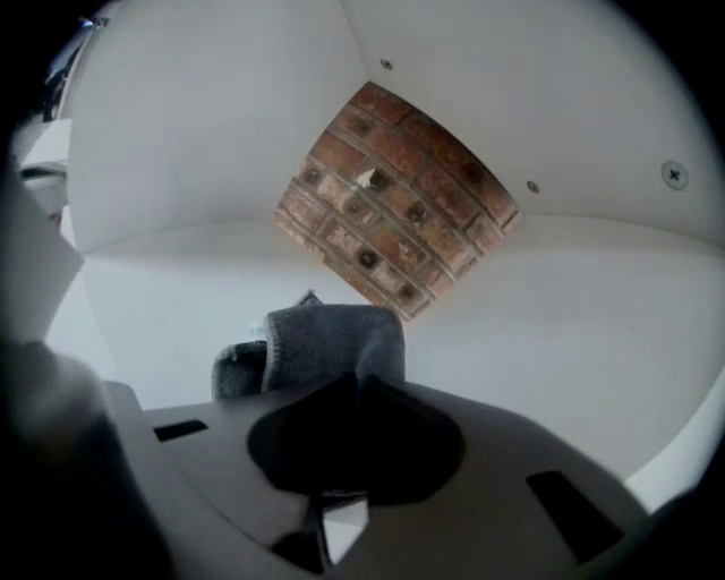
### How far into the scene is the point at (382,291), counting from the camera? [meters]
0.332 m

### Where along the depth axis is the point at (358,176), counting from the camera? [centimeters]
25.6 cm

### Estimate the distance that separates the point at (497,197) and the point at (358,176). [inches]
9.4 in

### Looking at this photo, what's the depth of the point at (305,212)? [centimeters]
29.6 cm

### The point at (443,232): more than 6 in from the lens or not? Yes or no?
yes

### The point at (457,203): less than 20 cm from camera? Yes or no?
no

